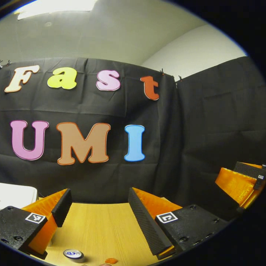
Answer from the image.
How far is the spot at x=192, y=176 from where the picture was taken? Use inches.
27 inches
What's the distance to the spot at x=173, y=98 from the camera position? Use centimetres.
88 centimetres
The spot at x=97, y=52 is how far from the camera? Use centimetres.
140 centimetres
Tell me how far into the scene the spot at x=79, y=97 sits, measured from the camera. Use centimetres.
69 centimetres
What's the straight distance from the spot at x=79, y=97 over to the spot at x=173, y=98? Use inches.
28 inches
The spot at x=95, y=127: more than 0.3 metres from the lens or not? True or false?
true
